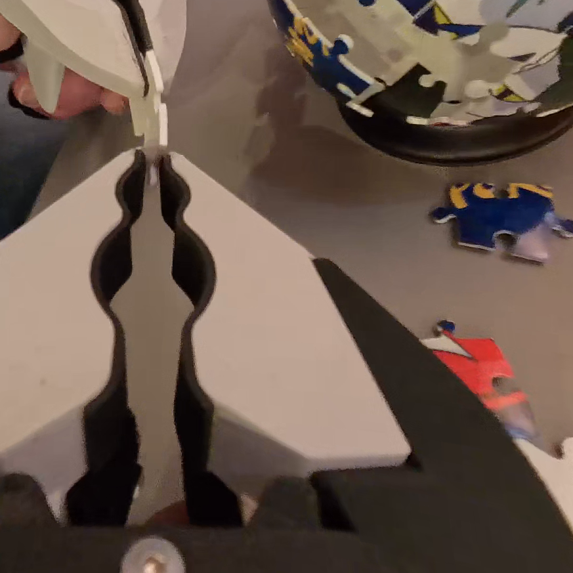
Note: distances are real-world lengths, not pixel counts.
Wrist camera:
dist the spot at pixel (x=144, y=348) to the spot at pixel (x=151, y=128) - 0.096 m
measured distance the spot at pixel (x=182, y=169) to the spot at pixel (x=566, y=285) - 0.131 m
distance from the spot at pixel (x=544, y=259) to the spot at pixel (x=64, y=257) - 0.155 m
the spot at pixel (x=566, y=285) distance to camera - 0.191 m
